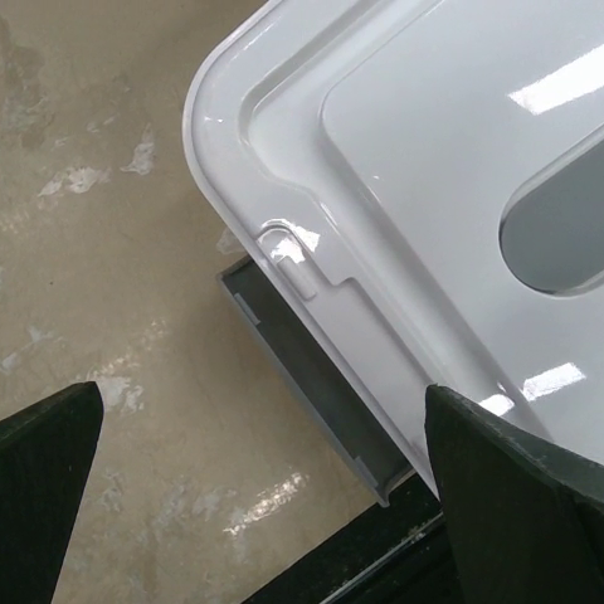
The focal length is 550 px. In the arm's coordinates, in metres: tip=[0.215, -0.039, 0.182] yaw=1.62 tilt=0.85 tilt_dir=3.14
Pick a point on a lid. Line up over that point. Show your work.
Lid: pixel (505, 179)
Where the gripper would land: (256, 347)
Offset right in the image: about 0.078 m
Offset up in the image: about 0.065 m
Image right, in the arm's axes = (cos(yaw), sin(yaw)) = (cos(1.62), sin(1.62)) = (-0.049, 0.999)
Image up, in the arm's axes = (-sin(yaw), cos(yaw)) = (-0.999, -0.049)
Move = offset right * image right + offset up * image up = 0.078 * (-0.049, 0.999) + 0.065 * (-0.999, -0.049) = (-0.069, 0.075) m
New position = tip + move = (0.215, -0.039) + (-0.069, 0.075) = (0.146, 0.036) m
Length of the move = sqrt((-0.069)^2 + 0.075^2) = 0.102 m
Already lined up (within 0.02 m)? 0.102 >= 0.02, so no
